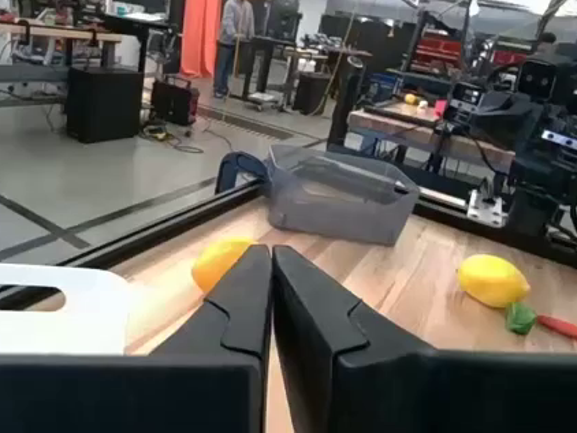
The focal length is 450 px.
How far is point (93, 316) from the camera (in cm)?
27.6
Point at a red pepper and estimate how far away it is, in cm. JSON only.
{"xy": [551, 323], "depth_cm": 46.2}
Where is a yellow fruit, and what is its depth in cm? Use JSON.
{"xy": [494, 282], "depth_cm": 47.2}
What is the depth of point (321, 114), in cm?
602.4
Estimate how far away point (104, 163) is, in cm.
330.2
